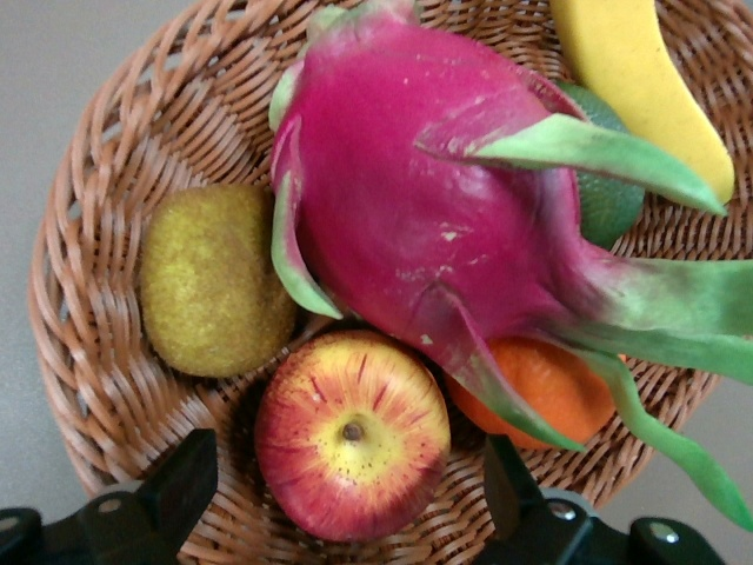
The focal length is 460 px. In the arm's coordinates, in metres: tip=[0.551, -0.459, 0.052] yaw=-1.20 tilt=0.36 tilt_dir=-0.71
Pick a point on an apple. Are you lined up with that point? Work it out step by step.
Apple: pixel (353, 433)
Going straight down, the gripper lands at: (351, 459)
Offset right in the picture: about -0.003 m
Offset up in the picture: about 0.013 m
Picture right, in the arm's axes = (cos(yaw), sin(yaw)) = (cos(-1.20), sin(-1.20)) = (0.362, -0.932)
Picture up, in the arm's axes = (-sin(yaw), cos(yaw)) = (0.932, 0.362)
Move = offset right * picture right + offset up * picture up = -0.003 * (0.362, -0.932) + 0.013 * (0.932, 0.362) = (0.011, 0.008) m
New position = tip + move = (0.551, -0.459) + (0.011, 0.008) = (0.562, -0.451) m
Distance to move = sqrt(0.011^2 + 0.008^2) = 0.014 m
Lined up (within 0.02 m)? 0.014 < 0.02, so yes
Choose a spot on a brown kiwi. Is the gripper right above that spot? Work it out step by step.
Brown kiwi: pixel (212, 280)
Going straight down, the gripper lands at: (351, 459)
Offset right in the picture: about -0.047 m
Offset up in the picture: about 0.063 m
Picture right, in the arm's axes = (cos(yaw), sin(yaw)) = (cos(-1.20), sin(-1.20)) = (0.362, -0.932)
Picture up, in the arm's axes = (-sin(yaw), cos(yaw)) = (0.932, 0.362)
Move = offset right * picture right + offset up * picture up = -0.047 * (0.362, -0.932) + 0.063 * (0.932, 0.362) = (0.042, 0.067) m
New position = tip + move = (0.551, -0.459) + (0.042, 0.067) = (0.593, -0.392) m
Distance to move = sqrt(0.042^2 + 0.067^2) = 0.079 m
Lined up (within 0.02 m)? 0.079 >= 0.02, so no
